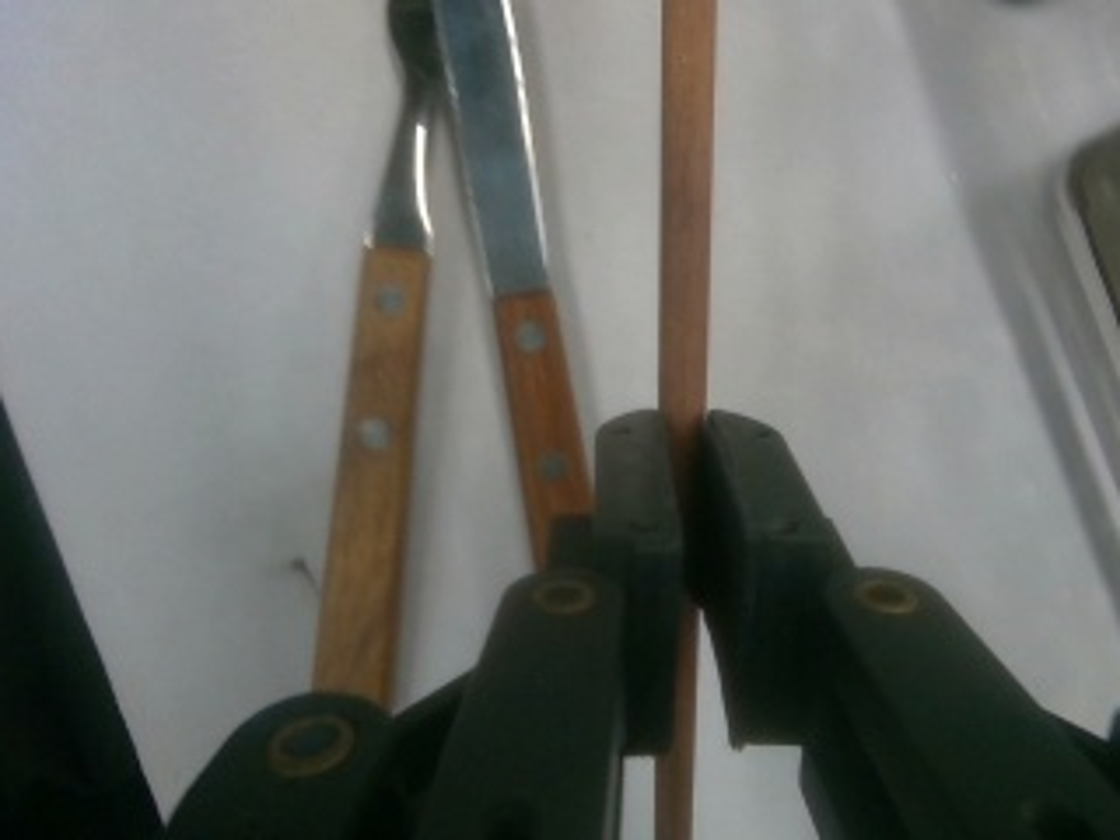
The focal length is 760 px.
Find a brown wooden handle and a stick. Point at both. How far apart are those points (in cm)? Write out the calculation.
Brown wooden handle: at (355, 624), depth ≈ 15.3 cm
Stick: at (694, 96), depth ≈ 8.1 cm
Offset across the image ≈ 9.7 cm
Depth offset = 15.3 − 8.1 = 7.2 cm
Straight-line distance = √(offset across the image² + depth offset²) = √(9.7² + 7.2²) = 12.1 cm
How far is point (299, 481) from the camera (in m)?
0.17
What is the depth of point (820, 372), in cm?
17.6
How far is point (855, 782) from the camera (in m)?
0.06
